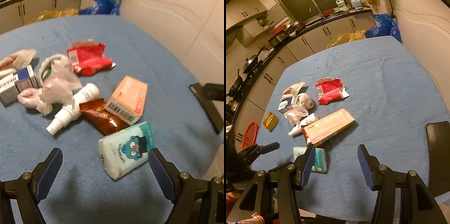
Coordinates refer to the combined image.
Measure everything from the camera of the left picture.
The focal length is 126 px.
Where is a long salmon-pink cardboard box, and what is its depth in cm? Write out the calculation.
Location: (130, 98)
Endpoints: (114, 90), (144, 108)
Size in the image = √((144 − 114)² + (108 − 90)²) = 35 px
Physical size ≈ 4.7 cm
Depth = focal length × physical size / size in the image = 126 × 4.7 / 35 = 16.9 cm
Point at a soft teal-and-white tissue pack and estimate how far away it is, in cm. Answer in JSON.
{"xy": [126, 149], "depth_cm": 14.0}
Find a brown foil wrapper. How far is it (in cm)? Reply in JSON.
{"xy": [104, 118], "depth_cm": 16.3}
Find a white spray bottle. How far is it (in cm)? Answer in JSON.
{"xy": [73, 108], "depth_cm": 16.6}
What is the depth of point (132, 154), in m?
0.143
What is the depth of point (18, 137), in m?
0.154
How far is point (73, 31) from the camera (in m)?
0.333
